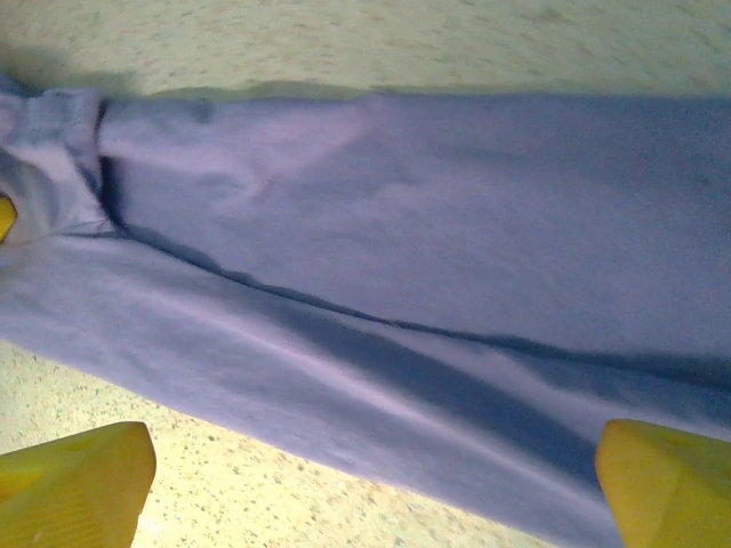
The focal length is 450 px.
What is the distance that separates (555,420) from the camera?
7.13 inches

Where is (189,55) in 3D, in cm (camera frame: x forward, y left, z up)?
(25.2, 10.1, 12.7)

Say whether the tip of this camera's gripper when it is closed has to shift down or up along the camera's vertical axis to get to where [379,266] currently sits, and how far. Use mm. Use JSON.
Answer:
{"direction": "up", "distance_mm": 40}

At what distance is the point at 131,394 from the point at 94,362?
0.040 m

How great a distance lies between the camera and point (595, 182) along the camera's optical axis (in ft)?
0.561

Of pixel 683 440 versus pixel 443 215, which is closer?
pixel 683 440

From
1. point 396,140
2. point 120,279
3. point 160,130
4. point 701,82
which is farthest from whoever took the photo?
point 120,279

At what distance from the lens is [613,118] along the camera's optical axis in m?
0.167

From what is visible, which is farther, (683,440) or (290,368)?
(290,368)

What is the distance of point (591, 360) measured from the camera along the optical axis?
6.90 inches

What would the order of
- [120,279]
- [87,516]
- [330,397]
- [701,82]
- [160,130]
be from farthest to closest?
1. [120,279]
2. [160,130]
3. [330,397]
4. [701,82]
5. [87,516]

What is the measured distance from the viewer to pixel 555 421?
7.13 inches

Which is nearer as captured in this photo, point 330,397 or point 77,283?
point 330,397

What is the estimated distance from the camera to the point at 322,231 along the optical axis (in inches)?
8.76

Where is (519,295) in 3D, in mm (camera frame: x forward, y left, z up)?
(185, -63, -7)

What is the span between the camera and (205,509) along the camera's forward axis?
0.882 feet

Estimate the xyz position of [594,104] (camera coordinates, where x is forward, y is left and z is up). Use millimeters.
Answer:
(169, -87, 67)

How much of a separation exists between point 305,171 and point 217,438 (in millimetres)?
163

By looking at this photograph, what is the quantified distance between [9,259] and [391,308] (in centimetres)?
31.6

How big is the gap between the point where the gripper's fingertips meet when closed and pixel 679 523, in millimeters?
54

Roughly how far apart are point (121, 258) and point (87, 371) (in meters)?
0.089

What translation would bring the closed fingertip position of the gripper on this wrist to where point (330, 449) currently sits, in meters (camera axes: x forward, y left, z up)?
(0.135, 0.020, -0.053)

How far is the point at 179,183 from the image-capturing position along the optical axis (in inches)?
10.32

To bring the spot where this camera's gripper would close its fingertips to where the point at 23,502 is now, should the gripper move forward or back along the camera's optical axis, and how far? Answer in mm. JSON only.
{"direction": "back", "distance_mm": 30}

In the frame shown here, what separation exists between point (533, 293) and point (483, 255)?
2.6 cm

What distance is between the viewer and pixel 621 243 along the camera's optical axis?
16.8 centimetres
